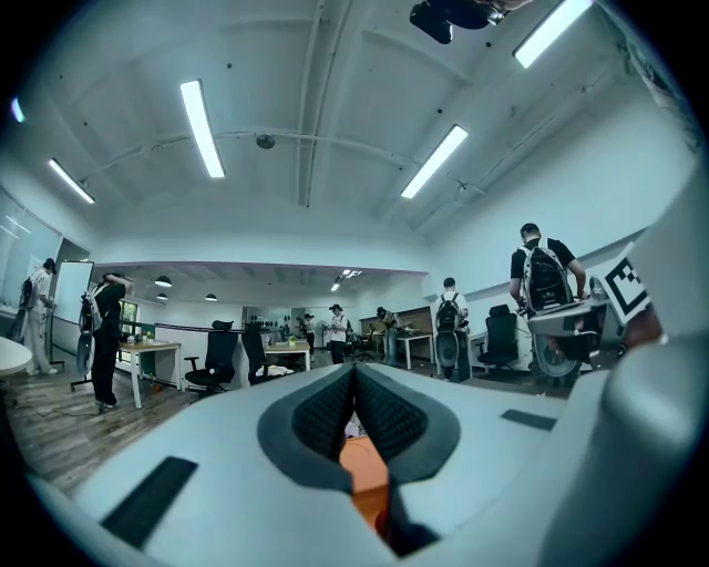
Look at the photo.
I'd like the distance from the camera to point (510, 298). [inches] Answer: 83.5in.
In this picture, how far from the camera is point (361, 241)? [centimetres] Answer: Looks like 326.1cm.
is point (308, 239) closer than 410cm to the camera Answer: Yes.
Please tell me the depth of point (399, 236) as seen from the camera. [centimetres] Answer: The depth is 357.5cm.
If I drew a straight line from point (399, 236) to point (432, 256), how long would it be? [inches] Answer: Close to 37.6in.
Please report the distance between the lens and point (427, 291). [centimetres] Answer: Looks like 364.4cm.
